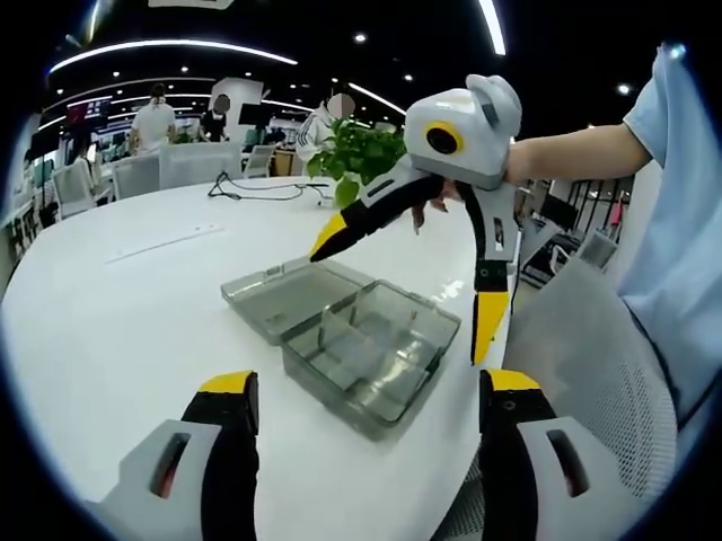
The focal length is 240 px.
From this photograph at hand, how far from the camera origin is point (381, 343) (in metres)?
0.262

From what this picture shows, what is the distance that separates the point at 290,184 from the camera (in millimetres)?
995

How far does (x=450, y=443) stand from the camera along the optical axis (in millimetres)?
158

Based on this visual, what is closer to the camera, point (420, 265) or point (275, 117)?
point (420, 265)

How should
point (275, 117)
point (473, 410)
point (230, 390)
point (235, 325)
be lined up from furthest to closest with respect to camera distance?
point (275, 117) > point (235, 325) > point (473, 410) > point (230, 390)

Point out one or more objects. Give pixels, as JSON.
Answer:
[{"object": "box", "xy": [373, 348]}]

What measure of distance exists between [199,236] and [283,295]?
0.299m

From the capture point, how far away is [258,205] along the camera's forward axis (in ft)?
2.109

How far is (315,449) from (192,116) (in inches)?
244.09

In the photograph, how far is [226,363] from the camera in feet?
0.614

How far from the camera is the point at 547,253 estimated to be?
7.268 feet

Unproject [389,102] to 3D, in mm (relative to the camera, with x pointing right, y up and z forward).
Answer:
(514, 3777, 4410)

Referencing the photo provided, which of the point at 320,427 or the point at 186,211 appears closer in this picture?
the point at 320,427

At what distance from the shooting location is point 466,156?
135mm

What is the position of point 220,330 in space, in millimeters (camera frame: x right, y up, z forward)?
(-162, -68, 220)

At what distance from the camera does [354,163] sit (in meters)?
0.629

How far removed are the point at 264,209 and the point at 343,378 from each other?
0.561 meters

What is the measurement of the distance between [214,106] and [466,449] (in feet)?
13.979
